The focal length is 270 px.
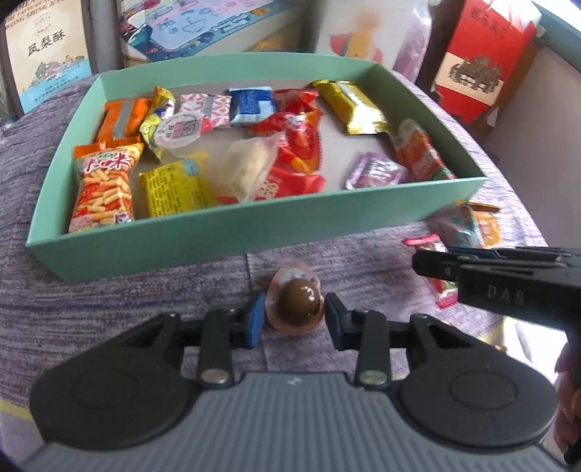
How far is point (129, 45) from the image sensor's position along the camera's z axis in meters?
0.30

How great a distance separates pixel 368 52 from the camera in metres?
0.36

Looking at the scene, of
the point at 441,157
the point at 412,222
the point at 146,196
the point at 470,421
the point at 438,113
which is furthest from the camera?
the point at 438,113

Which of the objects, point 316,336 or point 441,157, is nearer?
point 316,336

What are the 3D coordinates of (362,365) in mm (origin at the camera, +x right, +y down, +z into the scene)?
(19, 36, 65)

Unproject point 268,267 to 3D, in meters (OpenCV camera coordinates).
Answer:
(-0.017, 0.024, 0.190)

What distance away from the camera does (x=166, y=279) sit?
0.17 meters

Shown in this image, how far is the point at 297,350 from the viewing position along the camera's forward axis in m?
0.16

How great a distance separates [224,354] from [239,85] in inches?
12.93

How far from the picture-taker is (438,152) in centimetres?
26.5

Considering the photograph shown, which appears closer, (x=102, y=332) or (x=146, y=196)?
(x=102, y=332)

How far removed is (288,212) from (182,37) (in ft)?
1.27

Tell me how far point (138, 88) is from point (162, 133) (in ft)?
0.41

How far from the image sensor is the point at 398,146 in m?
0.28

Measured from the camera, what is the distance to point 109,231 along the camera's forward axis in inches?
4.82

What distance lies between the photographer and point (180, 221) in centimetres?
13.6

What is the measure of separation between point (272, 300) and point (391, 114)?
0.989 feet

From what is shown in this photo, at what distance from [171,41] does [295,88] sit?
0.23m

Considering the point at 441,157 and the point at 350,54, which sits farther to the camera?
the point at 350,54

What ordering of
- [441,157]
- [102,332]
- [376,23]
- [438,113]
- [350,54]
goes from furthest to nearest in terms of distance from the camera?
[438,113]
[350,54]
[376,23]
[441,157]
[102,332]

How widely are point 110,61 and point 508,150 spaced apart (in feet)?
4.78

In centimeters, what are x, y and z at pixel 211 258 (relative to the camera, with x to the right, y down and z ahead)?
(-5.6, 1.8, 18.2)

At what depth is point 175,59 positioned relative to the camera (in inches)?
9.64
